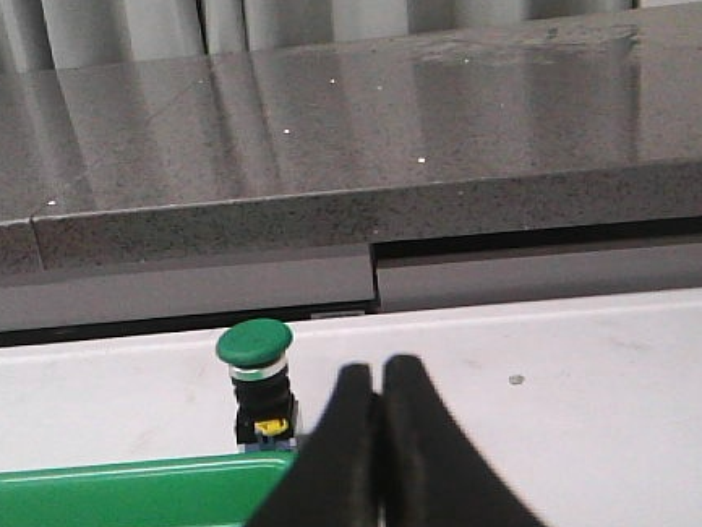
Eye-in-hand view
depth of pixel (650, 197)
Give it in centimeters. Roughly 51.2 cm from the viewpoint.
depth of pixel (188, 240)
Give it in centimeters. Roughly 54.5 cm from the viewpoint.
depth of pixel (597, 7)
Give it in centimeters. Roughly 106.9 cm from the viewpoint.
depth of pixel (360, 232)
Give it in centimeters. Roughly 53.6 cm from the viewpoint.
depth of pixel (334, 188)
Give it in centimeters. Roughly 53.2 cm from the viewpoint.
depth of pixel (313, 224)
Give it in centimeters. Roughly 53.6 cm from the viewpoint.
